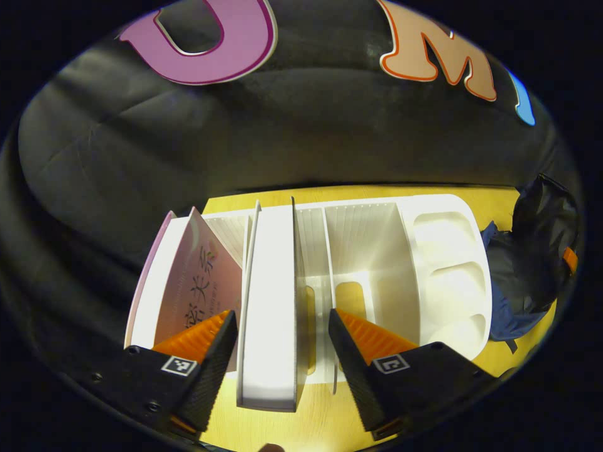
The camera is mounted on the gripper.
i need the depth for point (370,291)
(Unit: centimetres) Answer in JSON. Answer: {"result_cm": 29.8}
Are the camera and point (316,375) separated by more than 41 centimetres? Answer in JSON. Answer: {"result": false}
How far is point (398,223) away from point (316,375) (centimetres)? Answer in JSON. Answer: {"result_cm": 26.2}
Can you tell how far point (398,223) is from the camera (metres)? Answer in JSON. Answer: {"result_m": 0.203}
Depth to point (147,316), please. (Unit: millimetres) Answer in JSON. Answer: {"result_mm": 77}
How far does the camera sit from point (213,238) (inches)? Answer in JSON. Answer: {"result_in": 6.4}
